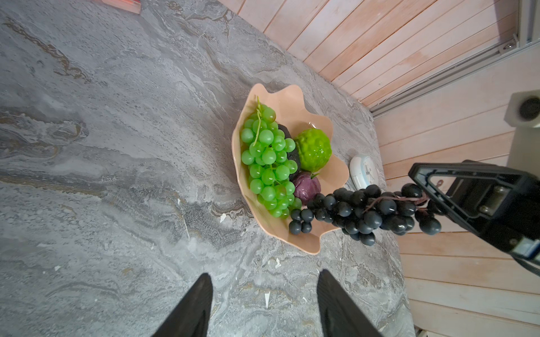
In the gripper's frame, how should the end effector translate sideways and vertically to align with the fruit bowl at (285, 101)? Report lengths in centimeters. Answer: Right: 3.4 cm / up: 4.5 cm.
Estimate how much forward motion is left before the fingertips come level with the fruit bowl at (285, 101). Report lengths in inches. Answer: 10.5 in.
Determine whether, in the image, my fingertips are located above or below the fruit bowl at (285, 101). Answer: Below.
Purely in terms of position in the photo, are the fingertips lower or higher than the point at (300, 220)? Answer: Lower.
